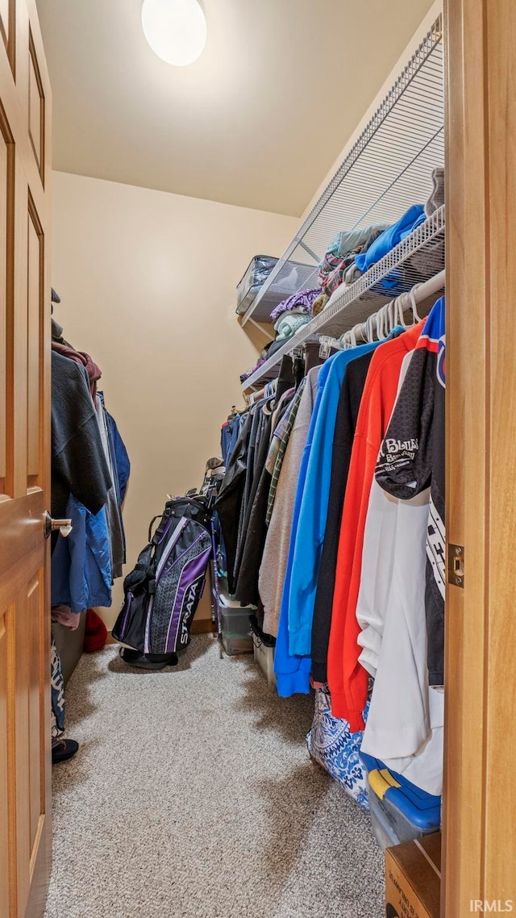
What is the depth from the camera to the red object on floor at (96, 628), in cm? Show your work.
Opposite edges: (92, 609), (88, 654)
Actual size across the line of sight ≈ 25.9 cm
Apparent size = sqrt((92 - 88)^2 + (654 - 609)^2) = 45 px
Focal length ≈ 370 px
Depth = focal length * actual size / apparent size = 370 * 25.9 / 45 = 213.0 cm
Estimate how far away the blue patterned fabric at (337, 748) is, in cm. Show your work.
Opposite edges: (316, 689), (367, 809)
Actual size across the line of sight ≈ 39.7 cm
Apparent size = sqrt((367 - 316)^2 + (809 - 689)^2) = 130 px
Depth = focal length * actual size / apparent size = 370 * 39.7 / 130 = 113.0 cm
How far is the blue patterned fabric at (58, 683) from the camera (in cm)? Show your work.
Opposite edges: (53, 639), (56, 738)
Actual size across the line of sight ≈ 35.2 cm
Apparent size = sqrt((56 - 53)^2 + (738 - 639)^2) = 99 px
Depth = focal length * actual size / apparent size = 370 * 35.2 / 99 = 131.6 cm
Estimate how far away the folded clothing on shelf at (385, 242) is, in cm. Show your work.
Opposite edges: (356, 269), (424, 206)
Actual size across the line of sight ≈ 26.1 cm
Apparent size = sqrt((424 - 356)^2 + (269 - 206)^2) = 93 px
Depth = focal length * actual size / apparent size = 370 * 26.1 / 93 = 103.8 cm
